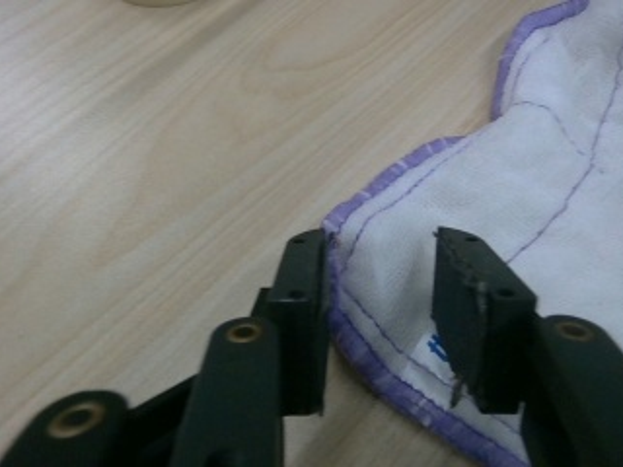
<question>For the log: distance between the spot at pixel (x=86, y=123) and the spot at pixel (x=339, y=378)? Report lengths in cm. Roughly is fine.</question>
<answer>12 centimetres</answer>
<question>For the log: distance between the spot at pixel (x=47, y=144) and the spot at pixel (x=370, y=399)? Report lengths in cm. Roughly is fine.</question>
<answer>13 centimetres</answer>
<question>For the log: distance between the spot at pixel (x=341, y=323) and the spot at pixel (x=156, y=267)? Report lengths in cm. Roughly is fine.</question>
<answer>6 centimetres</answer>
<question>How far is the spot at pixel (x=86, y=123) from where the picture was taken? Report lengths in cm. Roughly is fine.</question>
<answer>15 centimetres</answer>
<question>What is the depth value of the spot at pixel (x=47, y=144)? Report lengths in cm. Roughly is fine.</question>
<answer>15 centimetres</answer>
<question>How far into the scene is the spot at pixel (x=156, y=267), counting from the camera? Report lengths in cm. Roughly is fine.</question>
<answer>12 centimetres</answer>
